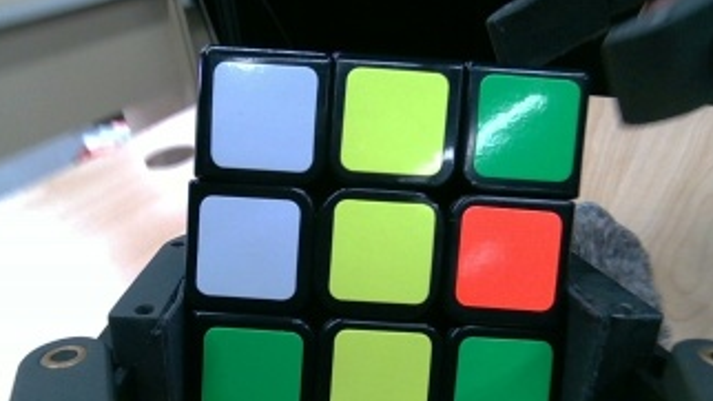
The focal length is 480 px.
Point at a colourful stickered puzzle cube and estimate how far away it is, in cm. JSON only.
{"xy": [384, 187], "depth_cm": 7.7}
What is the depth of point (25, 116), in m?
1.399
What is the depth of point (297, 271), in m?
0.081
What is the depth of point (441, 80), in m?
0.075
